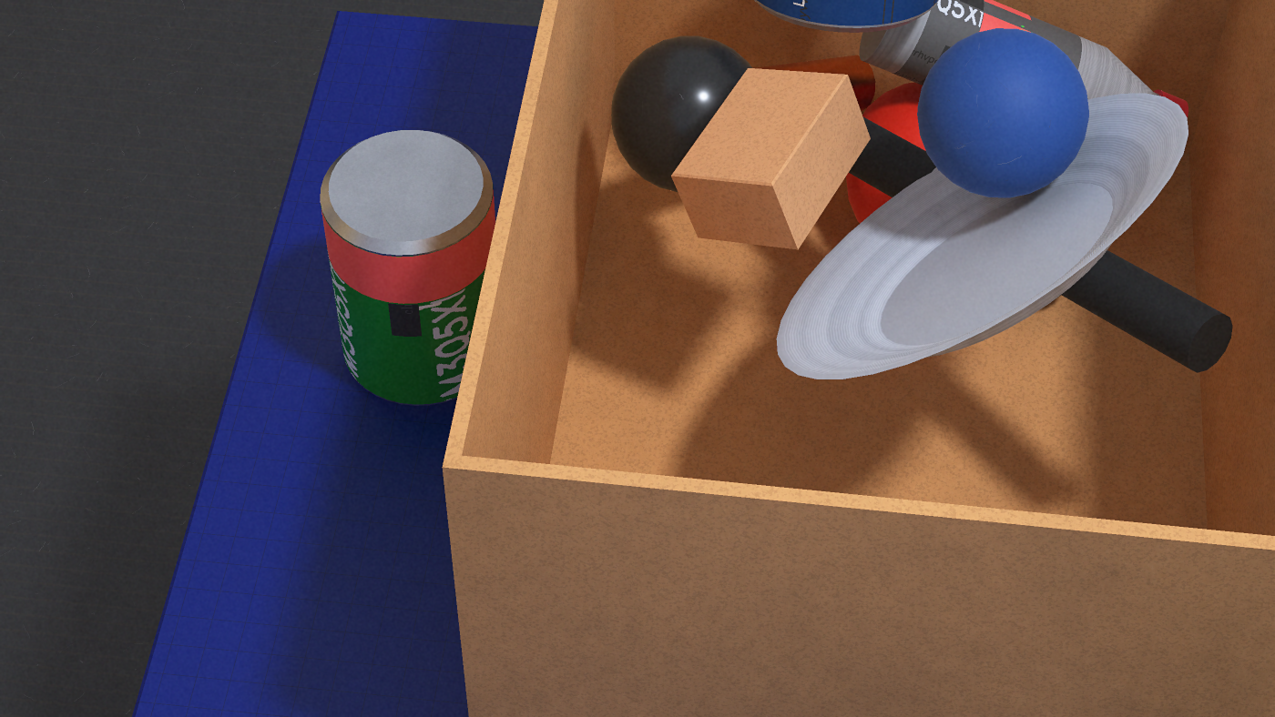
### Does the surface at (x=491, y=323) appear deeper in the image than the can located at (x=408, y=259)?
No.

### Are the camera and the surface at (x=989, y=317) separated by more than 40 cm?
Yes.

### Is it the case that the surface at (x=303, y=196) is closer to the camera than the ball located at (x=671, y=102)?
No.

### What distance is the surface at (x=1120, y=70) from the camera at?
101.8 cm.

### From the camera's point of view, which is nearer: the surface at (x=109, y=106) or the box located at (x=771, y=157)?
The box located at (x=771, y=157).

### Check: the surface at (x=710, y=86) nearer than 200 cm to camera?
Yes.

